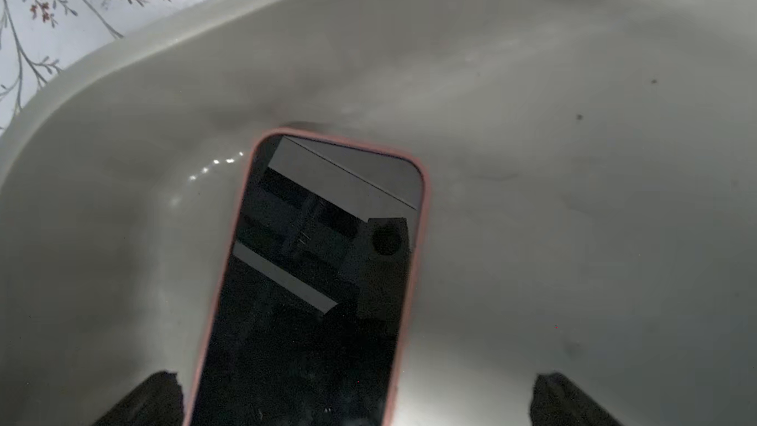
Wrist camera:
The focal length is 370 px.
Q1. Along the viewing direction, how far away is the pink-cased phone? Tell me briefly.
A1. The depth of the pink-cased phone is 15.1 cm.

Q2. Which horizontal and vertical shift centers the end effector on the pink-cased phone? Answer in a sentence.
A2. Pointing the fingers straight at the pink-cased phone calls for a shift of 0.2 cm left and 3.3 cm up.

